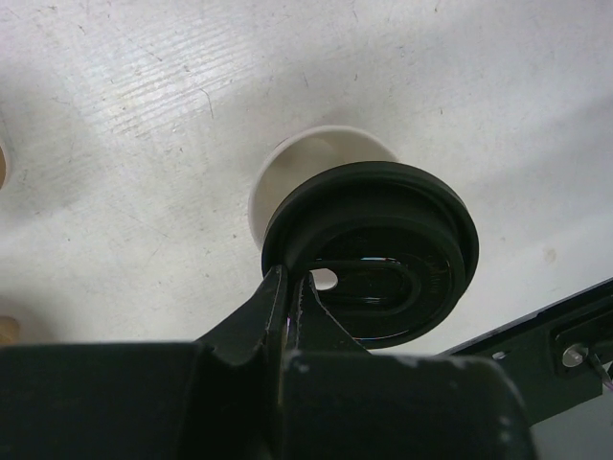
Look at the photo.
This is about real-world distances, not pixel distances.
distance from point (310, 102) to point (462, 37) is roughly 11.8 cm
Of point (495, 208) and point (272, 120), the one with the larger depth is point (495, 208).
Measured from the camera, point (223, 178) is 27.5 cm away.
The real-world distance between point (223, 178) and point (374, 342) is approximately 16.8 cm.
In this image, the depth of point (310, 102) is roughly 26.6 cm.
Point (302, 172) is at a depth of 28.1 cm.
